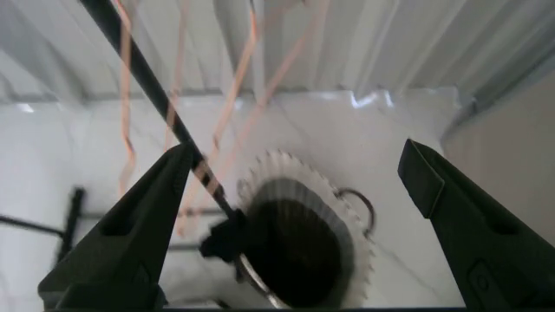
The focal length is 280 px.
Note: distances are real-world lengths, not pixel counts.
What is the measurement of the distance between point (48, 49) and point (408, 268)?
1744 millimetres

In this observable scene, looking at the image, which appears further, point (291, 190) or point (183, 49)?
point (183, 49)

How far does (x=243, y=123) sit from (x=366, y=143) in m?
0.61

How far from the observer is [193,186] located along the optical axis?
1237mm

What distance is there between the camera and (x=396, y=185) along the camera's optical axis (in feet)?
4.16

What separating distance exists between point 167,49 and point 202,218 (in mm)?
752

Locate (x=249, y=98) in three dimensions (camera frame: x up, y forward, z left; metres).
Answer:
(0.301, 1.448, 0.135)

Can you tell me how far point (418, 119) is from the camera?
55.60 inches

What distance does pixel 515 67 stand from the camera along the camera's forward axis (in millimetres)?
1239

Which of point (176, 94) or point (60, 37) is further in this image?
point (176, 94)

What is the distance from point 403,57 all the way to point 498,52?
41.5 centimetres

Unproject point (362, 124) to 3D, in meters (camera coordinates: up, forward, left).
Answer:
(0.161, 1.397, -0.434)

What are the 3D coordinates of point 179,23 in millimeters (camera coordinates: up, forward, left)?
(532, 1117, 382)

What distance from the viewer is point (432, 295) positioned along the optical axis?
1.09 m

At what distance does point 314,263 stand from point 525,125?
89.6 cm

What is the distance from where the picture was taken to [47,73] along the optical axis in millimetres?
1220

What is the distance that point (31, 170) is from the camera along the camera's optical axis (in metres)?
1.28

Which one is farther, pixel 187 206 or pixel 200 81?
pixel 200 81

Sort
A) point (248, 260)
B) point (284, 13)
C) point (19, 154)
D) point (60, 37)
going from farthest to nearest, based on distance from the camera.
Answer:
point (19, 154) → point (60, 37) → point (284, 13) → point (248, 260)

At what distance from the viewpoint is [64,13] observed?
1037 mm

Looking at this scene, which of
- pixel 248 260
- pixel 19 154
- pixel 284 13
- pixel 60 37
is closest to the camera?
pixel 248 260

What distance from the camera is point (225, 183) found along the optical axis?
1267 millimetres

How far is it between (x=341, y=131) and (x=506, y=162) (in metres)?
0.66
